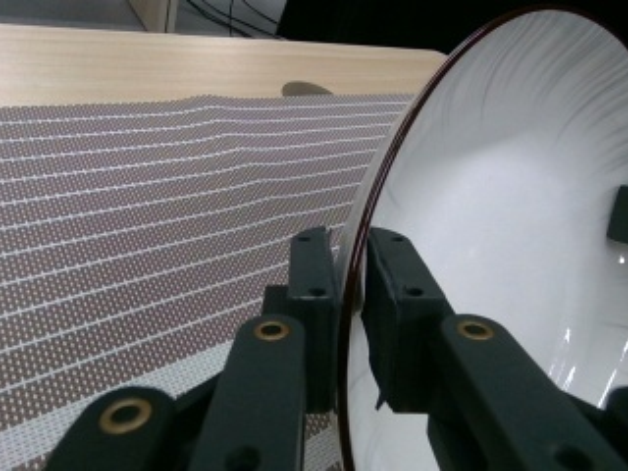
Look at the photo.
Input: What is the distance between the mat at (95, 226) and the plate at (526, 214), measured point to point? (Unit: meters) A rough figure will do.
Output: 0.18 m
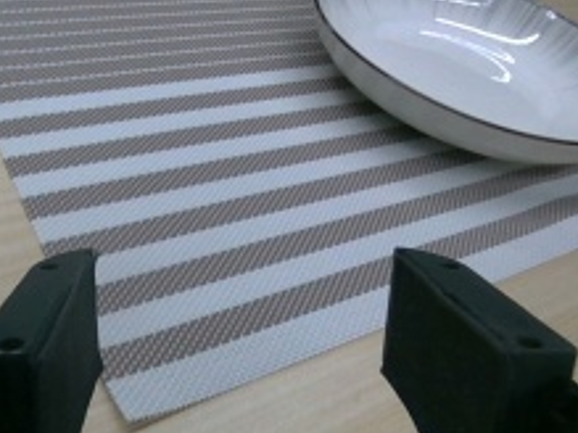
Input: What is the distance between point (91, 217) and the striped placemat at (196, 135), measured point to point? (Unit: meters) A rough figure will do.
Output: 0.07 m
